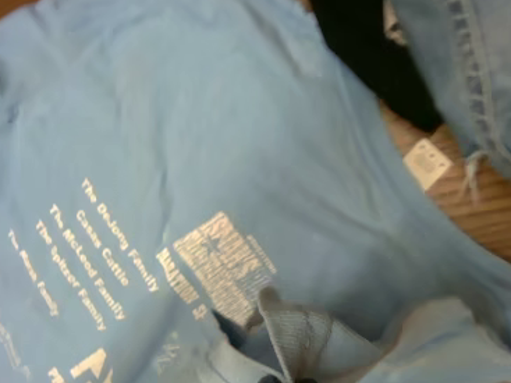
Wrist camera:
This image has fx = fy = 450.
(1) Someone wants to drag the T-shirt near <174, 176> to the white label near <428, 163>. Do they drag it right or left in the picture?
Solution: Right.
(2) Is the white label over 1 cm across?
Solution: Yes.
